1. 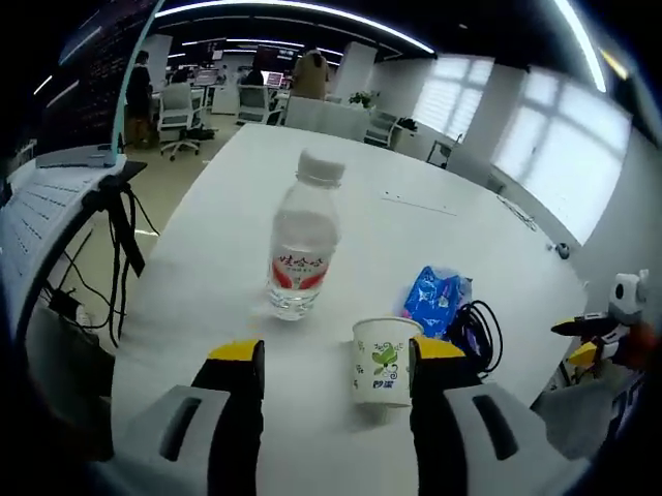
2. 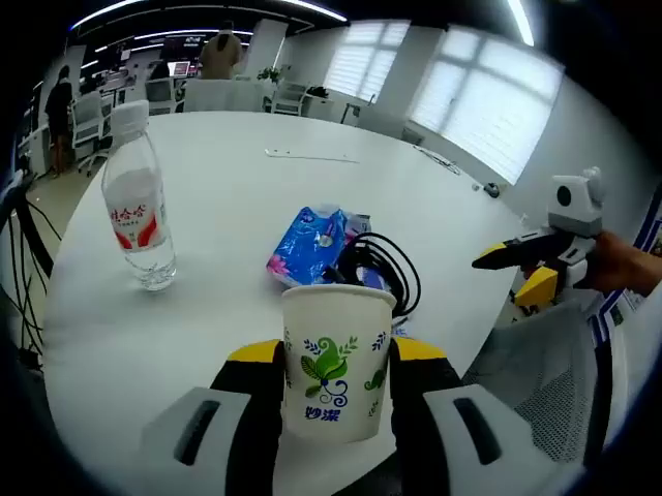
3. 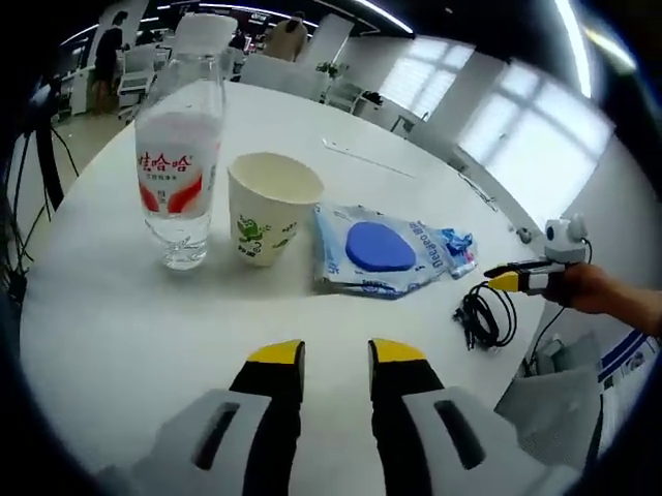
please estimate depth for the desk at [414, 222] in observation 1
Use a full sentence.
The distance between the lens and the desk at [414, 222] in observation 1 is 49.5 cm.

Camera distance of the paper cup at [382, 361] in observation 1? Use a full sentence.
The paper cup at [382, 361] in observation 1 has a depth from the camera of 16.5 cm.

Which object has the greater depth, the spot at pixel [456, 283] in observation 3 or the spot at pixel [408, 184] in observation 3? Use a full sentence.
Of the spot at pixel [456, 283] in observation 3 and the spot at pixel [408, 184] in observation 3, the more remote from the camera is the spot at pixel [408, 184] in observation 3.

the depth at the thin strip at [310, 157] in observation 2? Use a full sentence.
The thin strip at [310, 157] in observation 2 has a depth from the camera of 55.1 cm.

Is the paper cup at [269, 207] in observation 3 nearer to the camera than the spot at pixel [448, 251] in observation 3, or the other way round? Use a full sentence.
From the camera's viewpoint, the closer of the spot at pixel [448, 251] in observation 3 and the paper cup at [269, 207] in observation 3 is the paper cup at [269, 207] in observation 3.

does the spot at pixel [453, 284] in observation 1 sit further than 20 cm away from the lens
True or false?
true

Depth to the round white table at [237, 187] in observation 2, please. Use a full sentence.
The round white table at [237, 187] in observation 2 lies at roughly 34.3 cm from the camera.

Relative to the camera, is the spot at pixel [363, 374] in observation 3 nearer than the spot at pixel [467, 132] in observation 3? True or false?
true

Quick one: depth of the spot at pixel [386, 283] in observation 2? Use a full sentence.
As far as I can tell, the spot at pixel [386, 283] in observation 2 is 28.0 cm from the camera.

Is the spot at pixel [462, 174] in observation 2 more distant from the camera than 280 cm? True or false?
false

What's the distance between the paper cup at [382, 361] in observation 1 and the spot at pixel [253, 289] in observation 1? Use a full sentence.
The Euclidean distance from the paper cup at [382, 361] in observation 1 to the spot at pixel [253, 289] in observation 1 measures 16.6 cm.

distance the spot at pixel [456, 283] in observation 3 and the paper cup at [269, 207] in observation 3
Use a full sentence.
Measured in 3D, the distance from the spot at pixel [456, 283] in observation 3 to the paper cup at [269, 207] in observation 3 is 31.5 cm.

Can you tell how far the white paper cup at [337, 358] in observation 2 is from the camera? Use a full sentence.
Measured from the camera, the white paper cup at [337, 358] in observation 2 is 8.8 cm away.

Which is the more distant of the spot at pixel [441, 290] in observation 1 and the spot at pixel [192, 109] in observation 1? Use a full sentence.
In terms of distance to the camera, between the spot at pixel [441, 290] in observation 1 and the spot at pixel [192, 109] in observation 1 the larger belongs to the spot at pixel [192, 109] in observation 1.

